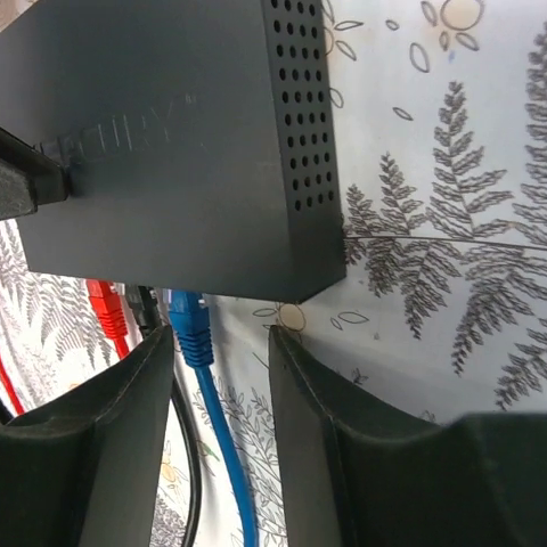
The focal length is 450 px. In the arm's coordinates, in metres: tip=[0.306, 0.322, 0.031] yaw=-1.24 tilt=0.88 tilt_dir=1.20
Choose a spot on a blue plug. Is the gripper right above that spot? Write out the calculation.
Blue plug: pixel (190, 323)
Spot straight below the gripper: (249, 322)
Offset right in the image ≈ -0.013 m
Offset up in the image ≈ 0.001 m
Image right, in the arm's axes = (cos(yaw), sin(yaw)) = (cos(-1.24), sin(-1.24)) = (0.325, -0.946)
Image up, in the arm's axes = (-sin(yaw), cos(yaw)) = (0.946, 0.325)
Move = offset right * image right + offset up * image up = -0.013 * (0.325, -0.946) + 0.001 * (0.946, 0.325) = (-0.003, 0.013) m
Goal = tip + move = (0.306, 0.322) + (-0.003, 0.013) = (0.303, 0.335) m
Length of the move = sqrt((-0.003)^2 + 0.013^2) = 0.013 m
Lined up (within 0.02 m)? 0.013 < 0.02, so yes
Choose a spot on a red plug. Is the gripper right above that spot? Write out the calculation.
Red plug: pixel (105, 305)
Spot straight below the gripper: (249, 322)
Offset right in the image ≈ -0.068 m
Offset up in the image ≈ -0.008 m, after correcting for the viewing angle (in raw pixels, the point is above the landing spot)
Image right, in the arm's axes = (cos(yaw), sin(yaw)) = (cos(-1.24), sin(-1.24)) = (0.325, -0.946)
Image up, in the arm's axes = (-sin(yaw), cos(yaw)) = (0.946, 0.325)
Move = offset right * image right + offset up * image up = -0.068 * (0.325, -0.946) + (-0.008) * (0.946, 0.325) = (-0.030, 0.062) m
Goal = tip + move = (0.306, 0.322) + (-0.030, 0.062) = (0.276, 0.384) m
Length of the move = sqrt((-0.030)^2 + 0.062^2) = 0.069 m
Lined up (within 0.02 m)? 0.069 >= 0.02, so no
